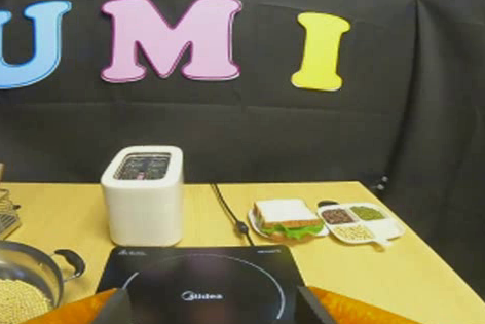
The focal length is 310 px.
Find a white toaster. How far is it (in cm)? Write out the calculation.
Pixel: (142, 180)
Edges: (104, 195), (182, 195)
Size in the image = 182 − 104 = 78 px
Real size ≈ 12.4 cm
Distance from the camera = focal length × real size ÷ size in the image = 310 × 12.4 ÷ 78 = 49.3 cm
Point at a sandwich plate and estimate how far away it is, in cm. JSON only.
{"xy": [256, 226], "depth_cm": 57.3}
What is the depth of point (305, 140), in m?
0.854
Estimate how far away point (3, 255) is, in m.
0.407
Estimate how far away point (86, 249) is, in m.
0.524
